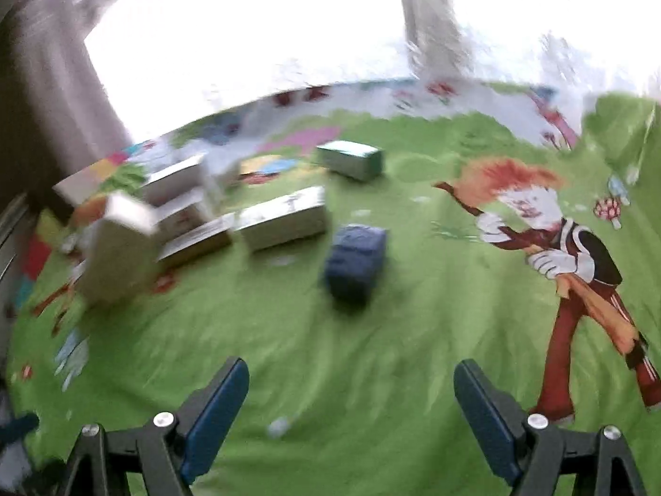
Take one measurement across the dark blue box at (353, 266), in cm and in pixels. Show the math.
Real size ≈ 5.2 cm
Opposite edges: (341, 305), (367, 225)
Size in the image = √((367 − 341)² + (305 − 225)²) = 84 px
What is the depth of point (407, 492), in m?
0.101
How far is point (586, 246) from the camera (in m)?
0.165
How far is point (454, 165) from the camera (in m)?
0.254
